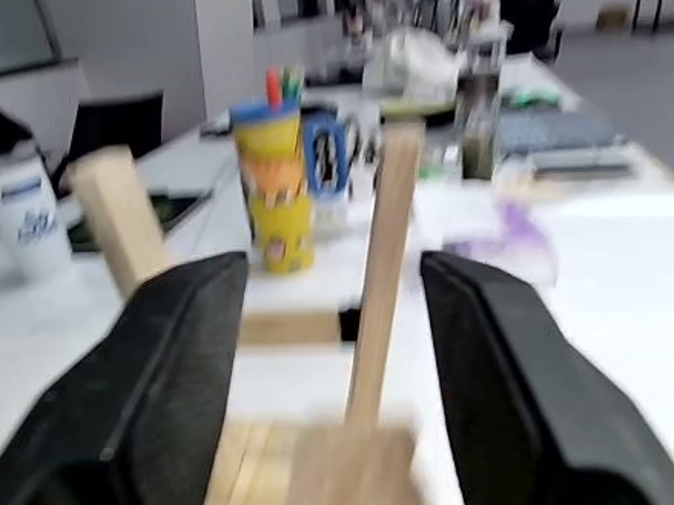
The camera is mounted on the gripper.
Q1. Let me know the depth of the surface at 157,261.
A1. 9.7 inches

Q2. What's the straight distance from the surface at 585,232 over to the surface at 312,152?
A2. 14.0 inches

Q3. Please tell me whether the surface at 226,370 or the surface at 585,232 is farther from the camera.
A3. the surface at 585,232

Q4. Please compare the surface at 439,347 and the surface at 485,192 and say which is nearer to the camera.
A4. the surface at 439,347

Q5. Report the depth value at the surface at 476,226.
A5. 19.7 inches

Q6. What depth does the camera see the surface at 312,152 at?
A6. 21.9 inches

